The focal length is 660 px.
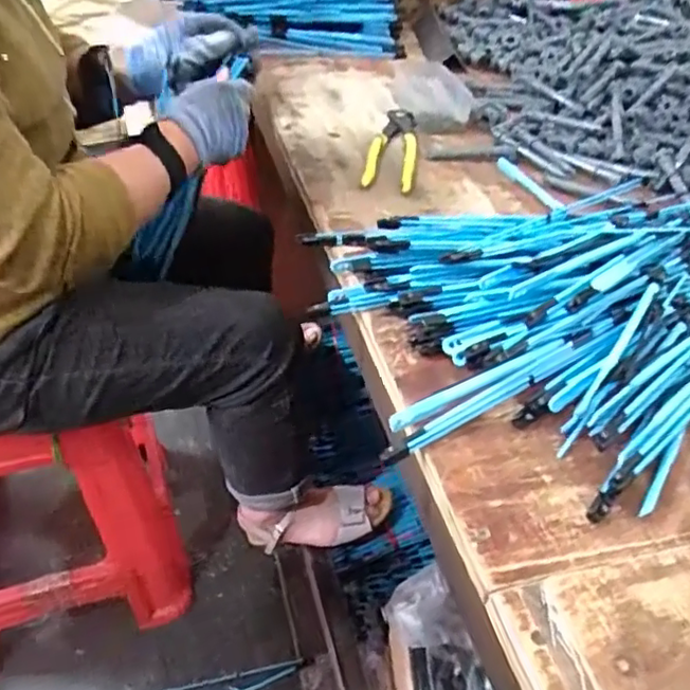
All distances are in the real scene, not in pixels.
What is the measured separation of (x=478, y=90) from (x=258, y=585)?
34.71 inches

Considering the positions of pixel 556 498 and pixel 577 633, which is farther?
pixel 556 498

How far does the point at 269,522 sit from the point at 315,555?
0.141 metres

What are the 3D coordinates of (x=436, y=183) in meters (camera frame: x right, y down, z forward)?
(0.090, -0.160, 0.651)

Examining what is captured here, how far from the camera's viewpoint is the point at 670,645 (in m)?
0.326

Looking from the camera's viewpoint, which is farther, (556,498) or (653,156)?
(653,156)

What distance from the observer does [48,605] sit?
0.971 meters

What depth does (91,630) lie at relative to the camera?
1121 mm

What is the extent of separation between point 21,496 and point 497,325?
1.107 metres

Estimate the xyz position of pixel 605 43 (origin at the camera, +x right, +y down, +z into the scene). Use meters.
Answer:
(0.336, -0.387, 0.847)

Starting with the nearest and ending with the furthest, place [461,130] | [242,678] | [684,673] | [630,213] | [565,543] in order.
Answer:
[684,673]
[565,543]
[630,213]
[461,130]
[242,678]

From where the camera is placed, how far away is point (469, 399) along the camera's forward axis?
428 mm

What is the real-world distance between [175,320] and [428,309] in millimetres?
341

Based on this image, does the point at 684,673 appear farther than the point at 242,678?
No

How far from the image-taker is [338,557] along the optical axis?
1114 mm

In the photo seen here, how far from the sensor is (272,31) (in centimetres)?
93.0

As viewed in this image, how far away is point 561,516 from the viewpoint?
0.377 m

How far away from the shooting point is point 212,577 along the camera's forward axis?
1167 mm

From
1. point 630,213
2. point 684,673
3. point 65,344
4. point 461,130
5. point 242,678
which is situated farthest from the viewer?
point 242,678

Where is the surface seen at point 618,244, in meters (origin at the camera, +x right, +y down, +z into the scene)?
(0.212, -0.077, 0.510)

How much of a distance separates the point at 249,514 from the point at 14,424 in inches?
15.63

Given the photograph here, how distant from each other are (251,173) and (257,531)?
555 mm

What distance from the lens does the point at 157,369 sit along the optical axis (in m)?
0.709
